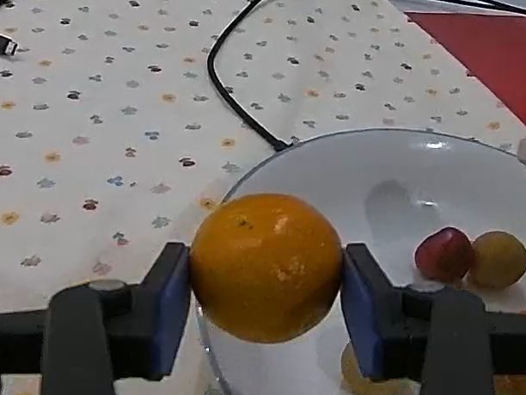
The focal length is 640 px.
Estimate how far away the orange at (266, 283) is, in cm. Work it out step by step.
Real span ≈ 3.4 cm
Edge pixels: (266, 194), (266, 342)
Span in pixels = 342 - 194 = 148 px
Distance from the camera = focal length · real span / span in pixels = 640 · 3.4 / 148 = 14.7 cm
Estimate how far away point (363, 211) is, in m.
0.280
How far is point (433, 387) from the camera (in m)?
0.073
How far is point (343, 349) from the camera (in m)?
0.225
